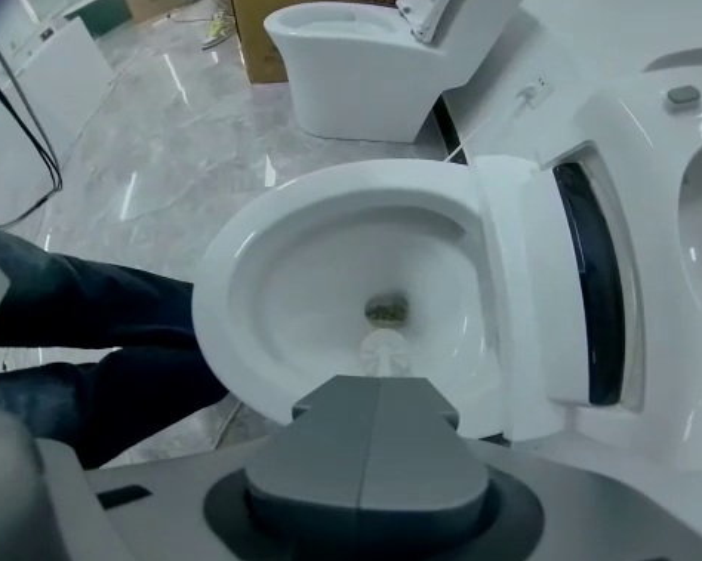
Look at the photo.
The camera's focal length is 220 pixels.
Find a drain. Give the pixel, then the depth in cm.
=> x=384, y=310, 51.0 cm
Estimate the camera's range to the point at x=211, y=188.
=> approximately 71.5 cm
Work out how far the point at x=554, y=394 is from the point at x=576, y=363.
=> approximately 5.2 cm
